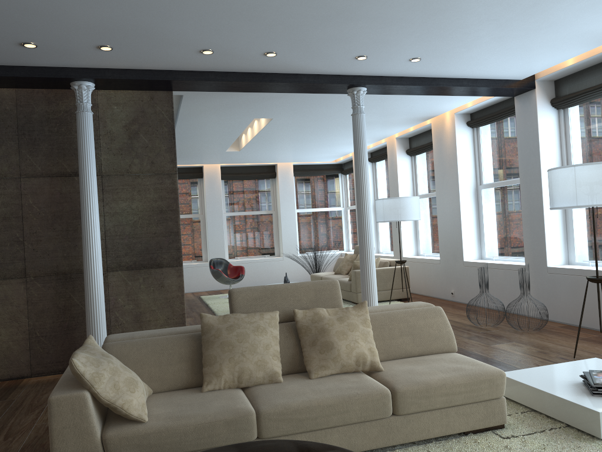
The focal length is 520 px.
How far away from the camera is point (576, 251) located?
6.44m

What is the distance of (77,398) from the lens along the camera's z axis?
2.51 meters

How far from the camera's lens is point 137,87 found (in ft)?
17.8

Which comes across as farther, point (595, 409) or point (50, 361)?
point (50, 361)

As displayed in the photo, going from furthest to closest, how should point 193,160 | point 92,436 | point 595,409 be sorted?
point 193,160
point 595,409
point 92,436

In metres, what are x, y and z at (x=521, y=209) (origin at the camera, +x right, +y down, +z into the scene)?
(3.10, -0.23, 7.35)

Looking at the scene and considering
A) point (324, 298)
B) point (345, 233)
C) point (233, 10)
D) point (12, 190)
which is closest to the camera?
point (324, 298)

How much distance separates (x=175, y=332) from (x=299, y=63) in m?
3.11

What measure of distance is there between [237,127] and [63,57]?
3.71 meters

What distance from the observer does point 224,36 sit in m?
4.44

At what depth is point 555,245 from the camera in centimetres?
651

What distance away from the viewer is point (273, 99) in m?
6.67

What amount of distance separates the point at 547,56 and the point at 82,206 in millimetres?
5052

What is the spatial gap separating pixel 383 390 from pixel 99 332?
128 inches

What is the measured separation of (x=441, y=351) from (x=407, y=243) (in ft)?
21.8

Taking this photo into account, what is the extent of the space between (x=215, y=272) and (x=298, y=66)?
609 cm

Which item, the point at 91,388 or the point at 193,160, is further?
the point at 193,160

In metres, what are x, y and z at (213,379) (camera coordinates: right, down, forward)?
(-0.52, 0.91, 3.08)

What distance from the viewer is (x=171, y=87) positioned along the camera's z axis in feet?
18.0

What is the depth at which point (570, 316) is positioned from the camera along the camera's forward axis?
20.2 ft

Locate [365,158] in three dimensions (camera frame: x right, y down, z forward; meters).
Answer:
(0.74, -0.78, 5.97)

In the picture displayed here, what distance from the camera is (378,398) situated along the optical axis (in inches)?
116

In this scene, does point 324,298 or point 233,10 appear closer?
point 324,298
